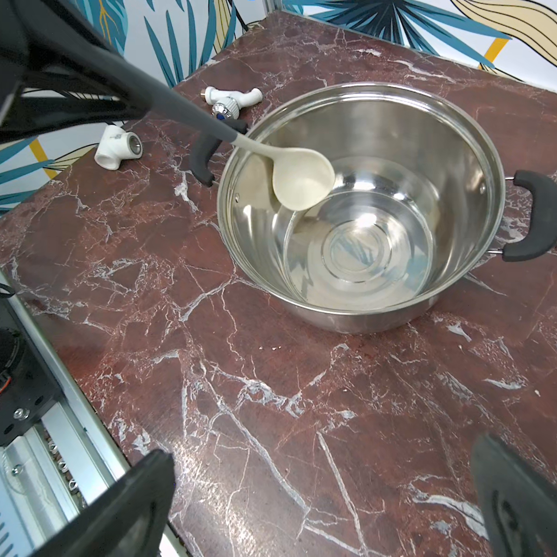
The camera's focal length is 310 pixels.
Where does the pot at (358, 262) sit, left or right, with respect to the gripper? Right
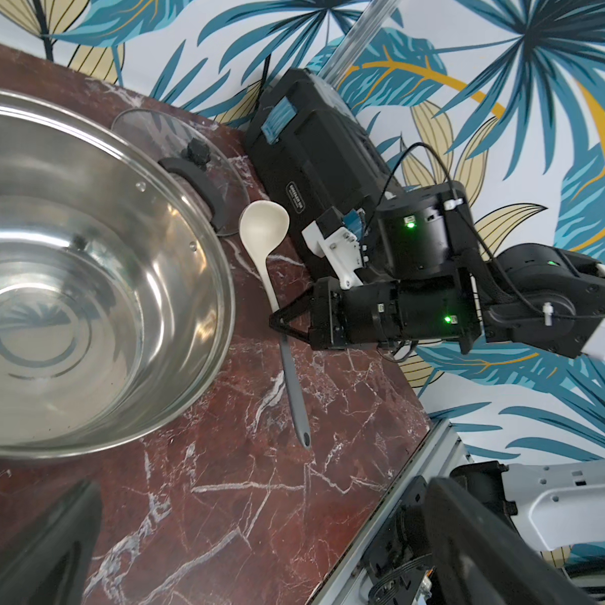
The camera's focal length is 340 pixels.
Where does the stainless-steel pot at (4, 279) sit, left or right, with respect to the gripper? Left
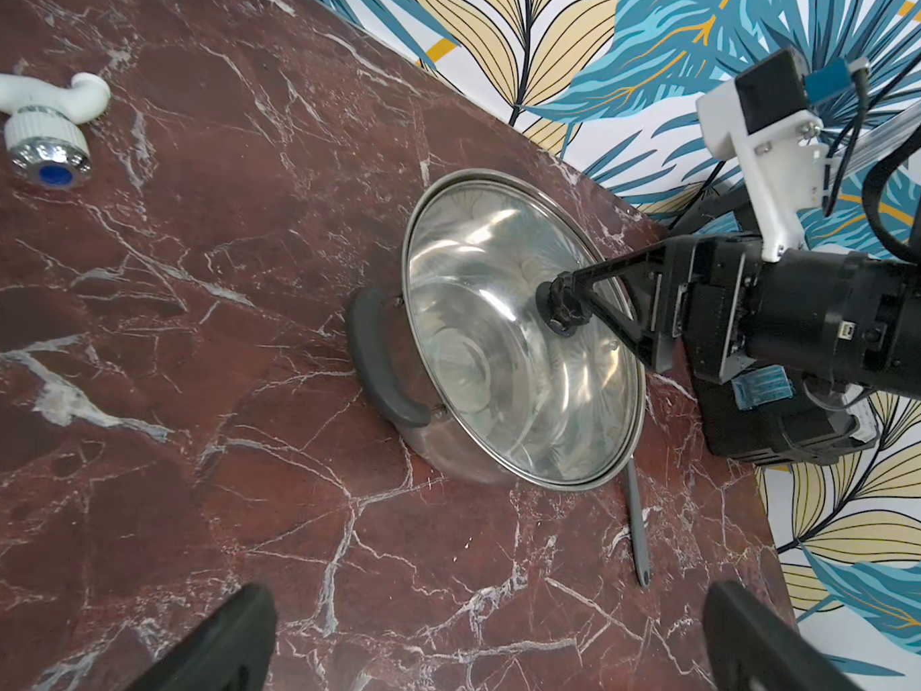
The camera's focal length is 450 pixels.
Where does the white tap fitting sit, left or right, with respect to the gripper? Left
